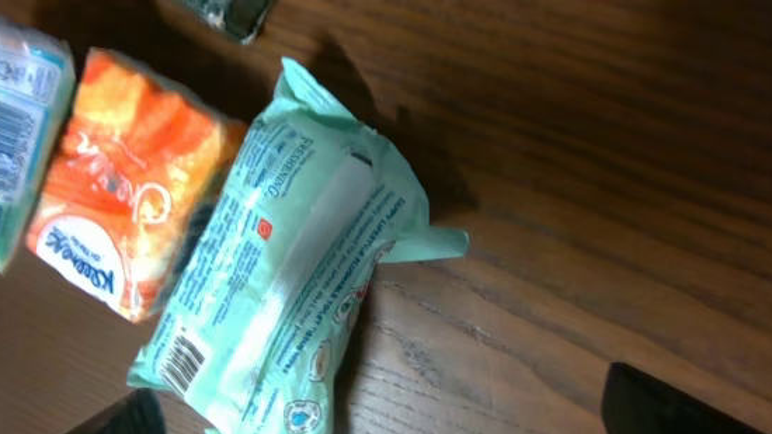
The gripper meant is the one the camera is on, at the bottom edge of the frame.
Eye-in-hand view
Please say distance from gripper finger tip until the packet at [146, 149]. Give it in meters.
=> 0.103 m.
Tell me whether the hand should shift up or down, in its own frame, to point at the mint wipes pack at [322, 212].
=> Up.
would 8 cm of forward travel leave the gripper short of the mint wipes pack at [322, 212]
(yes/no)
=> No.
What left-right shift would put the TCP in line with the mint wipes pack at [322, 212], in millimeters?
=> Left 13 mm.
